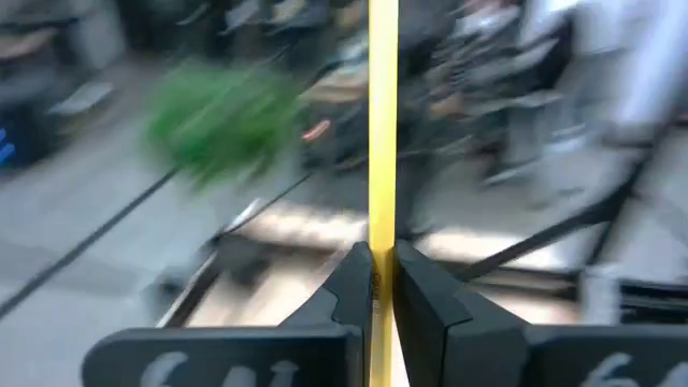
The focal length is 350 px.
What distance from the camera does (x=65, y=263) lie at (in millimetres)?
1702

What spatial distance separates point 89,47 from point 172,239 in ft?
7.096

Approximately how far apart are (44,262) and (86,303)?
416 millimetres

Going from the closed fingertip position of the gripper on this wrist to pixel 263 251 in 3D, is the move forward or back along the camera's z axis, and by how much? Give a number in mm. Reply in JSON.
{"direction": "forward", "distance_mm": 544}

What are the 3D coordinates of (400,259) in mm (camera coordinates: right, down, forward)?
(14, 16, 90)

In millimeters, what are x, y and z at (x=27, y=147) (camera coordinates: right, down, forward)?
(-2146, -329, 2311)

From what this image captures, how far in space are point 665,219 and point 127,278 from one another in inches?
99.85

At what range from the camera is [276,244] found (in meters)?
0.649

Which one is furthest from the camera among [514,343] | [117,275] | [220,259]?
[117,275]

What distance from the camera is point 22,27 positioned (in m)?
2.444

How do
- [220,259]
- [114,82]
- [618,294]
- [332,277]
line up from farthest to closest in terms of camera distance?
[114,82] > [220,259] > [618,294] > [332,277]

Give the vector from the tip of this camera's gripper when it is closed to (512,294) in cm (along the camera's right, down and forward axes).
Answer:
(26.8, 14.5, 47.3)

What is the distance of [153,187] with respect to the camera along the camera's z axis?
89.05 inches

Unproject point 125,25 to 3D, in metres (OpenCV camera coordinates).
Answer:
(-1.973, -1.526, 3.061)

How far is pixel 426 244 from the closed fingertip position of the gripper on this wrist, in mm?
559

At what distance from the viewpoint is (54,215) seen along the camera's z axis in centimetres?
199.4

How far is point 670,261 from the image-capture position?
1.392 metres

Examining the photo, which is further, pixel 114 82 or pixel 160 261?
pixel 114 82

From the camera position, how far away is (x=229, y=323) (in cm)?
59.5

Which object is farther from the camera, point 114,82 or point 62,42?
point 114,82

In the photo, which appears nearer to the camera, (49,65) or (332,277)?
(332,277)

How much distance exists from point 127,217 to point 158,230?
25.2 cm

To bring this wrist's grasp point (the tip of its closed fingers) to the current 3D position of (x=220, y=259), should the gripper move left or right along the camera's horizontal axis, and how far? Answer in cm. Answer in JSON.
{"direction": "left", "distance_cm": 25.3}

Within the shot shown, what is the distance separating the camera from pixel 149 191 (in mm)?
2221

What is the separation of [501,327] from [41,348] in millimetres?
1875

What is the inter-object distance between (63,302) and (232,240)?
1.410 meters

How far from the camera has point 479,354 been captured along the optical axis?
0.153 ft
